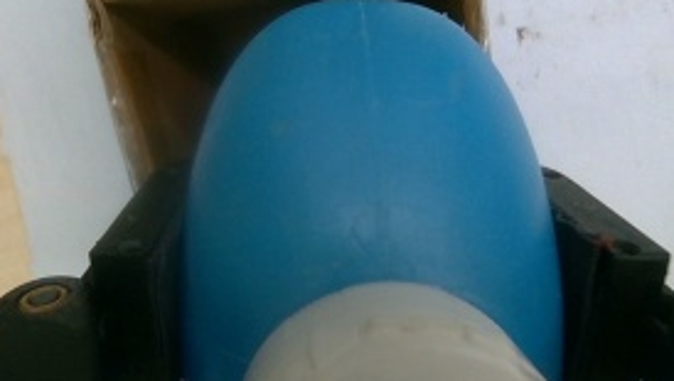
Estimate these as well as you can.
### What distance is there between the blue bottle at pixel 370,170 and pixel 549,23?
27.3 cm

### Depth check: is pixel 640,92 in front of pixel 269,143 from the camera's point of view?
No

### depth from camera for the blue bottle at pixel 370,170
7.4 cm

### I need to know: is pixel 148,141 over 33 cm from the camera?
No

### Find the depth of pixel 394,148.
7.6 cm

